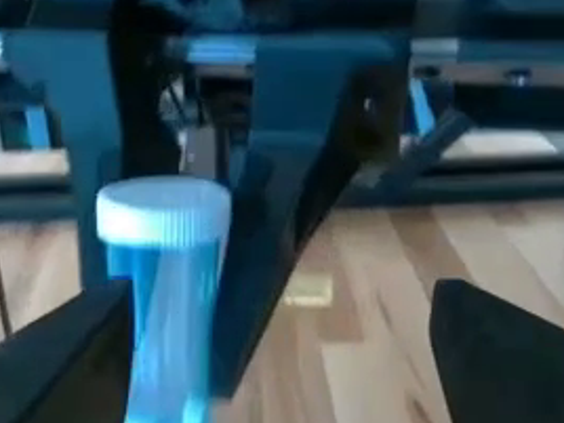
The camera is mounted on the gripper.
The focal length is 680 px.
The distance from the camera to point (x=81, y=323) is 8.4 centimeters.
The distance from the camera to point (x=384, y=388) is 45.2 centimeters.
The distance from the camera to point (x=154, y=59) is 17.9 centimeters.
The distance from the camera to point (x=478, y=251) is 60.7 centimeters.
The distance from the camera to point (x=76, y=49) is 15.7 centimeters.
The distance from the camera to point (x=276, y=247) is 15.7 centimeters.
